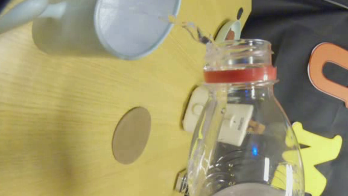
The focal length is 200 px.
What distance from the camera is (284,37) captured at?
75.4cm

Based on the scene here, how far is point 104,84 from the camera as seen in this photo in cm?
28.9

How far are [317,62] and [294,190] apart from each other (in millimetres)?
882

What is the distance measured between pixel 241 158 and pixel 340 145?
89.9 centimetres

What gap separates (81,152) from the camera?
267 mm

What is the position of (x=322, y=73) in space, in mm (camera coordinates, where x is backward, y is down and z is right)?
(-689, -155, 626)

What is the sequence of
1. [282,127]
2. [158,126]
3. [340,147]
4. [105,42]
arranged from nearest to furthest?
[282,127] → [105,42] → [158,126] → [340,147]

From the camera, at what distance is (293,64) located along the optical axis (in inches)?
28.56

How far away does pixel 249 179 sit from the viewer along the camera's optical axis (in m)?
0.07

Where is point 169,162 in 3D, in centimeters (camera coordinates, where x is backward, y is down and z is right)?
(-56.0, 21.3, -2.1)

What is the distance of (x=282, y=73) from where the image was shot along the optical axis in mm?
730

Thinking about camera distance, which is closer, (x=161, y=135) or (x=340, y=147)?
(x=161, y=135)

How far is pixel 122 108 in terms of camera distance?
0.34 m

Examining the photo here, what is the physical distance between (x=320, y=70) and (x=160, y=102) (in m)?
0.72

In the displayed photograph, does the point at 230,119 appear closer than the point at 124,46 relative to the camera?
Yes

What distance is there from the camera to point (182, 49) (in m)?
0.46

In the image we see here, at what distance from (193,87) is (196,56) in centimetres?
10.5
